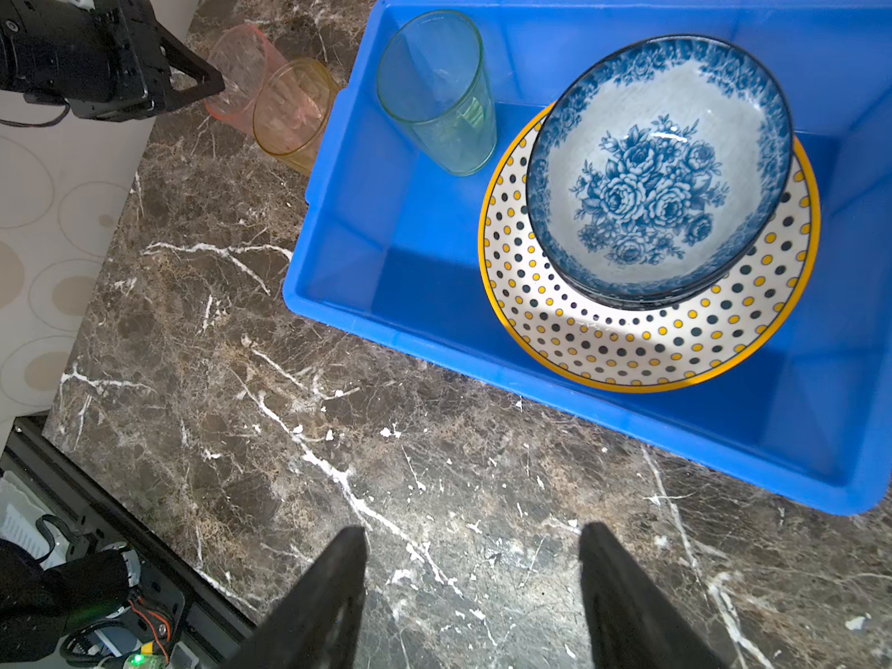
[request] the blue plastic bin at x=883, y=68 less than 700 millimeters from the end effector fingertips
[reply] Yes.
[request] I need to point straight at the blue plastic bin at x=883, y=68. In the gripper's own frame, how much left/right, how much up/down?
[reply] 237 millimeters right, 117 millimeters up.
